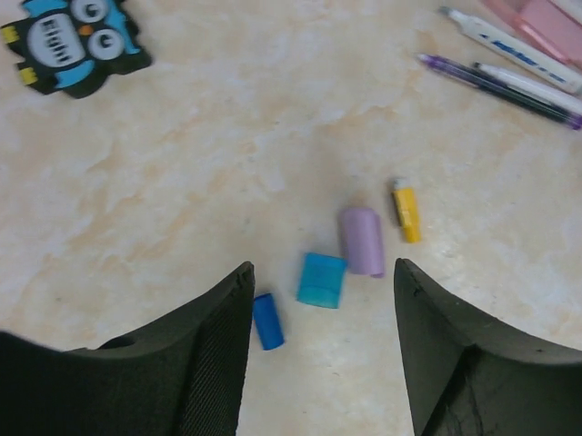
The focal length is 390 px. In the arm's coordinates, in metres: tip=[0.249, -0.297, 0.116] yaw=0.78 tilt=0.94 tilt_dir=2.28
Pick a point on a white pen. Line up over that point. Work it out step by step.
White pen: pixel (477, 29)
Going straight down, the gripper lands at: (313, 259)
Error right in the image ≈ 0.107 m
Error up in the image ≈ 0.149 m
Image right, in the arm's axes = (cos(yaw), sin(yaw)) = (cos(0.78), sin(0.78)) = (0.711, 0.703)
Image up, in the arm's axes = (-sin(yaw), cos(yaw)) = (-0.703, 0.711)
Move = error right · image right + error up · image up = 0.107 · (0.711, 0.703) + 0.149 · (-0.703, 0.711) = (-0.029, 0.181) m
Goal = tip + move = (0.249, -0.297) + (-0.029, 0.181) = (0.220, -0.116) m
Distance to move = √((-0.029)² + 0.181²) = 0.183 m
Lined up before the move (within 0.02 m)? 0.183 ≥ 0.02, so no
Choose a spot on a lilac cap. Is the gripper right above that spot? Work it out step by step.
Lilac cap: pixel (365, 252)
Going straight down, the gripper lands at: (313, 259)
Error right in the image ≈ 0.030 m
Error up in the image ≈ 0.005 m
Image right, in the arm's axes = (cos(yaw), sin(yaw)) = (cos(0.78), sin(0.78)) = (0.711, 0.703)
Image up, in the arm's axes = (-sin(yaw), cos(yaw)) = (-0.703, 0.711)
Move = error right · image right + error up · image up = 0.030 · (0.711, 0.703) + 0.005 · (-0.703, 0.711) = (0.018, 0.025) m
Goal = tip + move = (0.249, -0.297) + (0.018, 0.025) = (0.267, -0.272) m
Distance to move = √(0.018² + 0.025²) = 0.031 m
Lined up (within 0.02 m)? 0.031 ≥ 0.02, so no
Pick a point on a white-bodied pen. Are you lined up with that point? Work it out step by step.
White-bodied pen: pixel (541, 91)
Going straight down, the gripper lands at: (313, 259)
Error right in the image ≈ 0.151 m
Error up in the image ≈ 0.110 m
Image right, in the arm's axes = (cos(yaw), sin(yaw)) = (cos(0.78), sin(0.78)) = (0.711, 0.703)
Image up, in the arm's axes = (-sin(yaw), cos(yaw)) = (-0.703, 0.711)
Move = error right · image right + error up · image up = 0.151 · (0.711, 0.703) + 0.110 · (-0.703, 0.711) = (0.030, 0.184) m
Goal = tip + move = (0.249, -0.297) + (0.030, 0.184) = (0.279, -0.113) m
Distance to move = √(0.030² + 0.184²) = 0.186 m
Lined up (within 0.02 m)? 0.186 ≥ 0.02, so no
